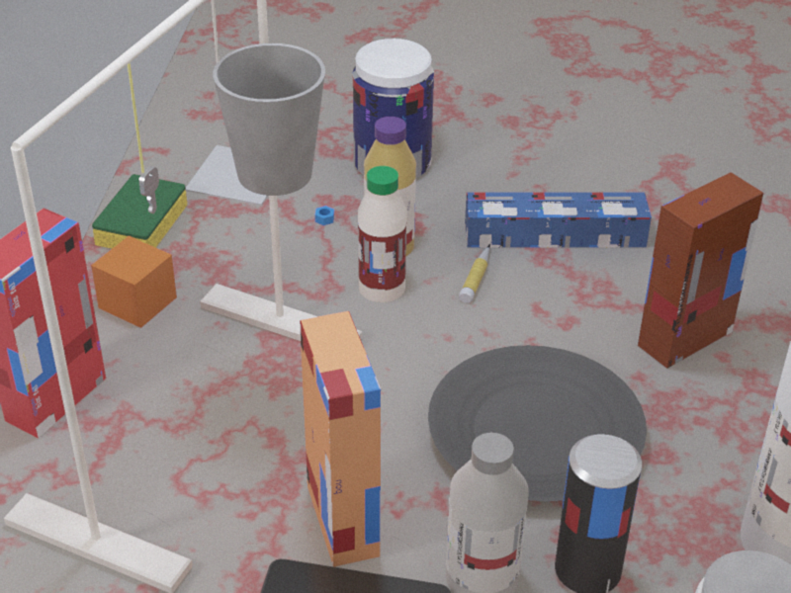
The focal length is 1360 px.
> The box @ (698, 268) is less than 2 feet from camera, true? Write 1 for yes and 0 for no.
0
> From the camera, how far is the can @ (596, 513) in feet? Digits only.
3.3
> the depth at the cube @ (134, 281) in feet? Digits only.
4.2
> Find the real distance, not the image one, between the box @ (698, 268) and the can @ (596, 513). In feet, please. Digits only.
1.0
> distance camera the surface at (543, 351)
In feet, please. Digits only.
4.1
